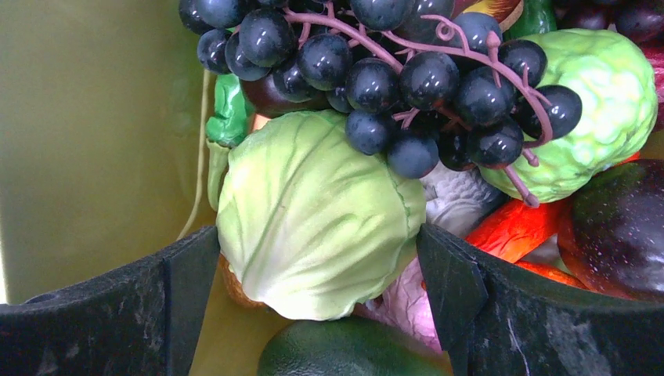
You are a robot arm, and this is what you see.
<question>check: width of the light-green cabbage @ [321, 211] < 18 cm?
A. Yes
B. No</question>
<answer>A. Yes</answer>
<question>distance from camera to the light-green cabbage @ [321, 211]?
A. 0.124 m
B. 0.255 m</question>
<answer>A. 0.124 m</answer>
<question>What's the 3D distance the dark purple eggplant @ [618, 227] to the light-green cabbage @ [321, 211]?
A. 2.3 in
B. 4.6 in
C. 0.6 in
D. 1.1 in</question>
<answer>B. 4.6 in</answer>
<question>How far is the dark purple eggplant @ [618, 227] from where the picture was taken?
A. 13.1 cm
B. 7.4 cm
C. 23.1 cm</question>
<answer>A. 13.1 cm</answer>
